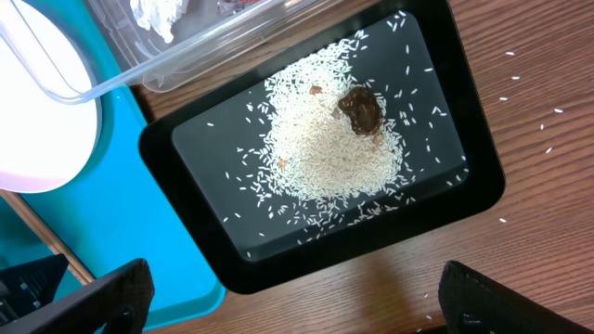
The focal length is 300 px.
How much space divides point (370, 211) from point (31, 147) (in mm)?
355

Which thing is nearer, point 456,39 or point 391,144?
point 456,39

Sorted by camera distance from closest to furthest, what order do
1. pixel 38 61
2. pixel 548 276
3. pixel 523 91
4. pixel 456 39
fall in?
pixel 38 61
pixel 456 39
pixel 523 91
pixel 548 276

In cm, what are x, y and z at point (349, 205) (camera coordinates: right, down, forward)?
(5.5, 4.0, 30.0)

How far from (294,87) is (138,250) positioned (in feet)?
0.828

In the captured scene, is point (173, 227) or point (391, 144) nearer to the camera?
point (391, 144)

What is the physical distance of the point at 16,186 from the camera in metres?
0.312

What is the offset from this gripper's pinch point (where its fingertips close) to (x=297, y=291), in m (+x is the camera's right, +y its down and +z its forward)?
(0.004, 0.107, 0.243)

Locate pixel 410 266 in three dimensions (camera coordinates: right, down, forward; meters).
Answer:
(0.122, 0.106, 0.316)

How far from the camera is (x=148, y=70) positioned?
181 millimetres

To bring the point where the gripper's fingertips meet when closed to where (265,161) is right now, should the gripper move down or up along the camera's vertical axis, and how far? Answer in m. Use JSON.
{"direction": "up", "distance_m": 0.039}

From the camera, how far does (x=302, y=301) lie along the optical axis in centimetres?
34.1

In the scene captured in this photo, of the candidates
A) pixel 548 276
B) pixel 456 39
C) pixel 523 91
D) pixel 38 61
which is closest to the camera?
pixel 38 61

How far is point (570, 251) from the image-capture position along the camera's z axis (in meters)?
0.295

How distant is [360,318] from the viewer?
1.119 feet

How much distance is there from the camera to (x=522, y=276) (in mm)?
308

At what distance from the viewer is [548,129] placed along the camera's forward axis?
0.865 ft

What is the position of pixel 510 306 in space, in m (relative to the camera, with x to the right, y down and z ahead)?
(0.047, 0.031, 0.065)

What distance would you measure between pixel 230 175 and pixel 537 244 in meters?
0.313

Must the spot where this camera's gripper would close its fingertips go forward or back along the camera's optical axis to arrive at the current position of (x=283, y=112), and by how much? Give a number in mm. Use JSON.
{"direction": "forward", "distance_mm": 183}

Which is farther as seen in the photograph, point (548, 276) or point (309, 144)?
point (548, 276)

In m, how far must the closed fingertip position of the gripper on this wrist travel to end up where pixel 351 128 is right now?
0.197

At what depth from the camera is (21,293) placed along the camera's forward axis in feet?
0.882

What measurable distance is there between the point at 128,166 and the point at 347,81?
0.770 feet

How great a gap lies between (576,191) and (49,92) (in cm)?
43.0

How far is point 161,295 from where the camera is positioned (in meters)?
0.356

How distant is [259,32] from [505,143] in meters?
0.241
